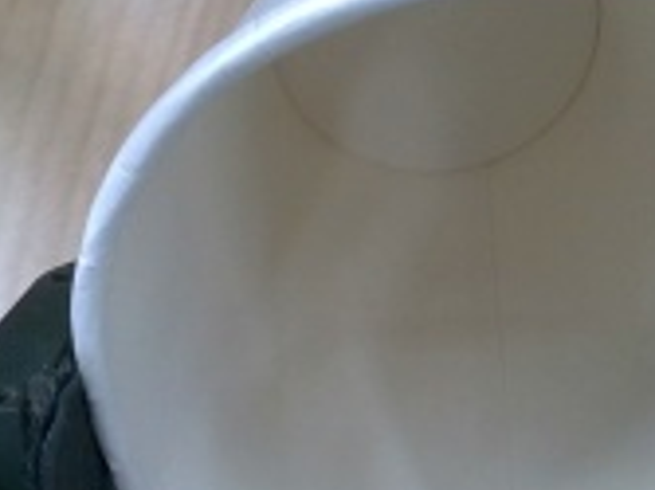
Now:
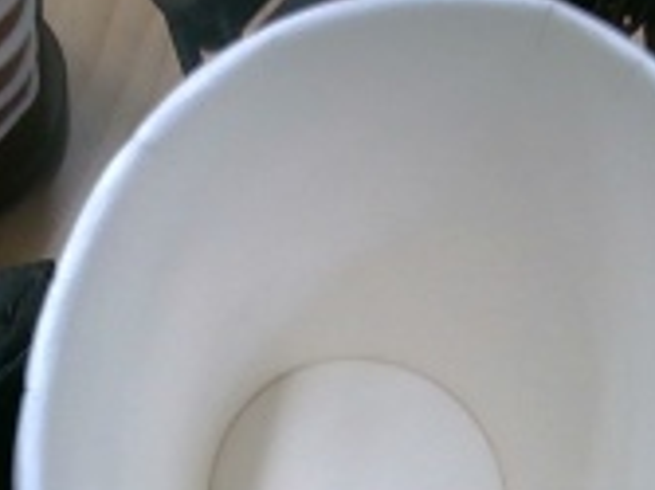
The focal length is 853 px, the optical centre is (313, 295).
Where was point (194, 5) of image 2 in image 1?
moved
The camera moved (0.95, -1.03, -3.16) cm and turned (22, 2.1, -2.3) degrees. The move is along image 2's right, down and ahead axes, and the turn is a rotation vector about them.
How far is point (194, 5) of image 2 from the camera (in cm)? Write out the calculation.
Match in image 1: it moved, so can't triangulate
Depth ~ 13.0 cm
